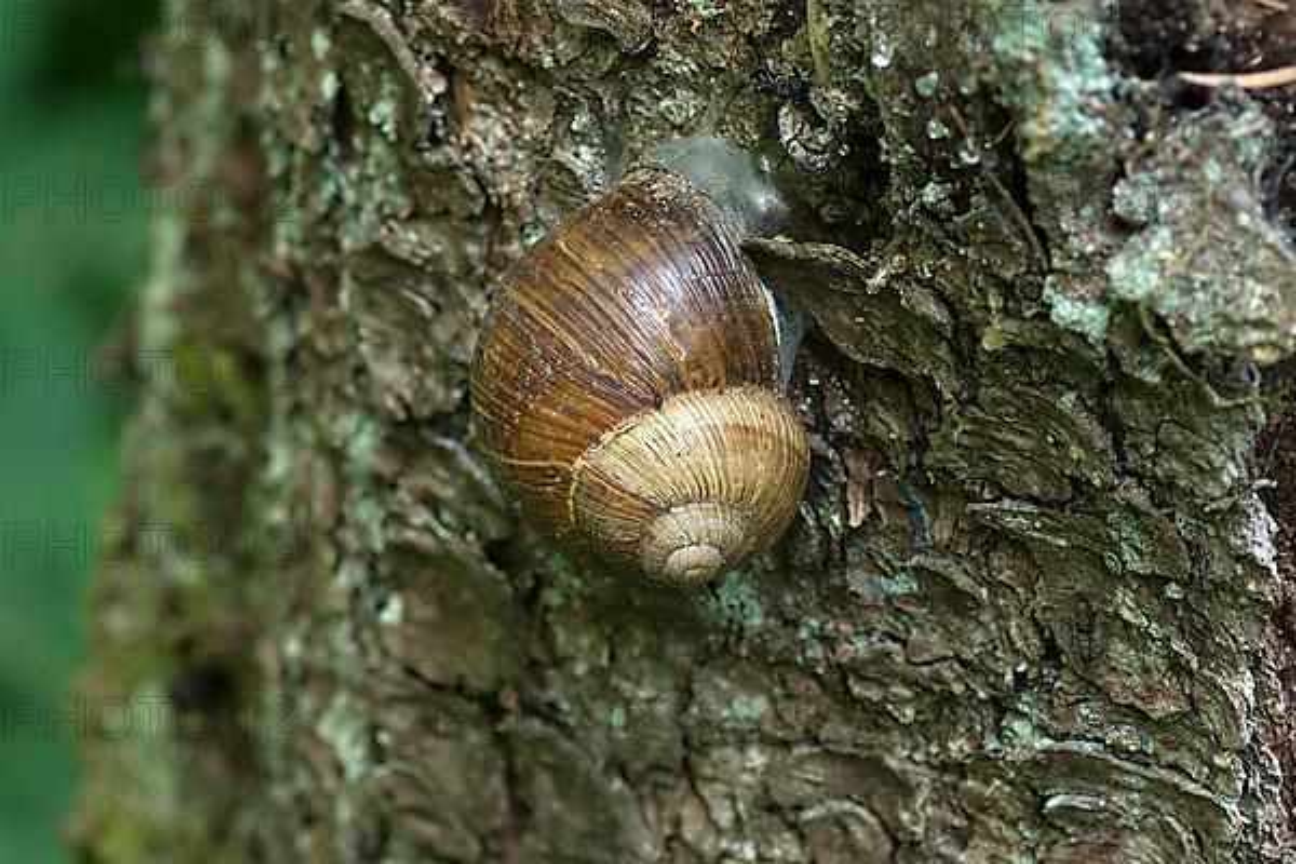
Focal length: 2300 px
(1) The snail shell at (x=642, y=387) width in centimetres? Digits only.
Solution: 3.8
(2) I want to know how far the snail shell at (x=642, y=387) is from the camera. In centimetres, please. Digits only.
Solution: 21.9
